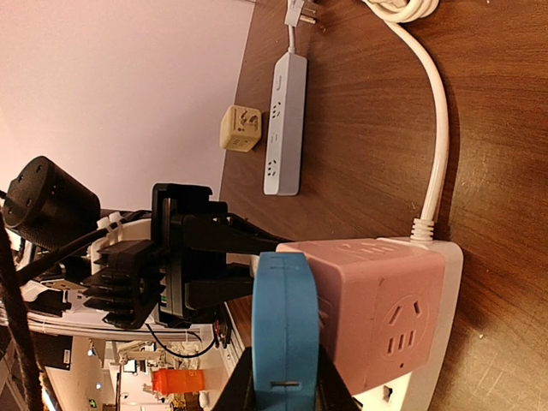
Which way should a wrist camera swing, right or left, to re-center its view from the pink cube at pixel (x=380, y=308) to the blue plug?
left
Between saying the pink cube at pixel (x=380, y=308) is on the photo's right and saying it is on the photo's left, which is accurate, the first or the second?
the first
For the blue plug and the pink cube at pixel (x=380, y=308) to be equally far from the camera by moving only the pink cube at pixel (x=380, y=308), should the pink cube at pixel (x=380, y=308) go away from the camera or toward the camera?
toward the camera
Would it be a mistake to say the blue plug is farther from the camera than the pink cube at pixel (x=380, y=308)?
yes
